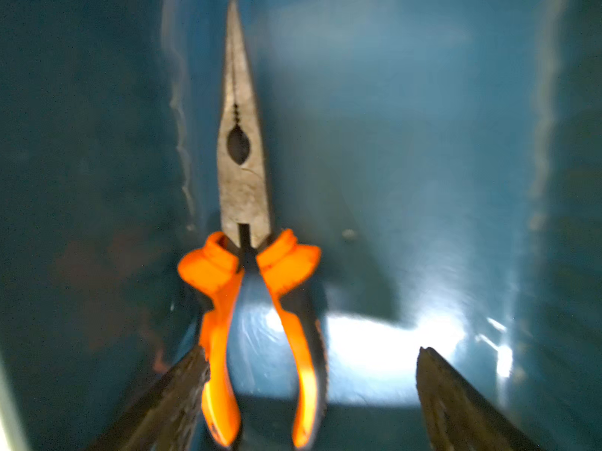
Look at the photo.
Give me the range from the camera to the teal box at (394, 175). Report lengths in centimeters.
The teal box at (394, 175) sits about 9.7cm away.
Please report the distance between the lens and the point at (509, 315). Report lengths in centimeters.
It's roughly 10.2cm from the lens.
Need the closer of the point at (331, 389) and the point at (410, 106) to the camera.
The point at (410, 106) is closer.
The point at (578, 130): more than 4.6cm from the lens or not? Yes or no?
yes
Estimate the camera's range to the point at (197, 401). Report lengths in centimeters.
Its depth is about 9.4cm.
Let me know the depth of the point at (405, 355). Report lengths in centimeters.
About 11.3cm.
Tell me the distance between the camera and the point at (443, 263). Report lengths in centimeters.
The point at (443, 263) sits about 10.2cm away.
